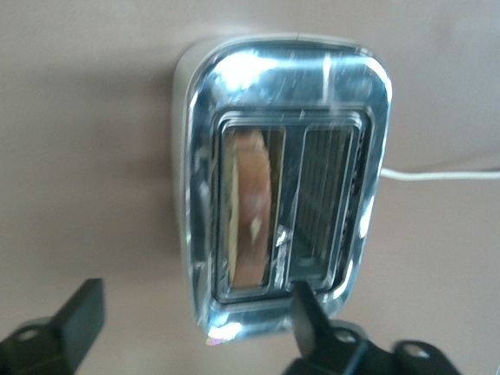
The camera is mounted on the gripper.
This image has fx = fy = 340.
- How far does the hand need to go straight ahead to be even with the bread @ (247, 210)?
1. 4.1 cm 2. 19.3 cm 3. 8.9 cm
- 1
- Is the bread @ (247, 210) rightward of where the gripper currently is?
1. No 2. Yes
- 2
- To have my jaws aim straight at the bread @ (247, 210), which way in my camera view: up or down?
1. up 2. down
- 1
